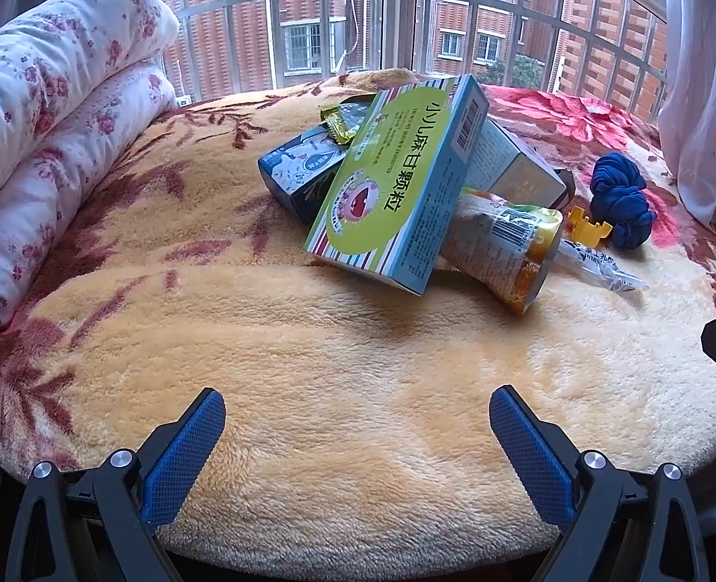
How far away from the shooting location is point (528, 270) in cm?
16.5

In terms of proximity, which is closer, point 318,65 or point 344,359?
point 344,359

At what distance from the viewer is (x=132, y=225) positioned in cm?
27.5

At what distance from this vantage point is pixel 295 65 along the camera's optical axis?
24.18 inches

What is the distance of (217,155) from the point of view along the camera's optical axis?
32.1 centimetres

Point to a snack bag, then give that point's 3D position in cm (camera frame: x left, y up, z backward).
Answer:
(511,237), at (-8.6, 3.1, -16.9)

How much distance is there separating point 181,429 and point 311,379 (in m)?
0.085

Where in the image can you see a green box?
(399, 183)

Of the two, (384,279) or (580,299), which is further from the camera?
(580,299)

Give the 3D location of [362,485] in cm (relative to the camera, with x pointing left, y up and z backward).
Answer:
(-0.2, -8.5, -12.6)

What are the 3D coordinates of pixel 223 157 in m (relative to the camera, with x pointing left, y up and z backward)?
(0.148, 0.148, -0.319)

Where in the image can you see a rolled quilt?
(32, 130)

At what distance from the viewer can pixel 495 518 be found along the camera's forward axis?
4.48 inches

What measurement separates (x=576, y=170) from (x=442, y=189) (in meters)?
0.348

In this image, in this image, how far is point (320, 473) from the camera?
5.09 inches

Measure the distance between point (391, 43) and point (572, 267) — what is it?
528mm

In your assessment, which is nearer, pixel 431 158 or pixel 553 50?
pixel 431 158

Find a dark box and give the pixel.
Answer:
[298, 173]

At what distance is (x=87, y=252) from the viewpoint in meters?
0.249

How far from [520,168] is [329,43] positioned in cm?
62.2

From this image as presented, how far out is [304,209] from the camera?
0.251 m
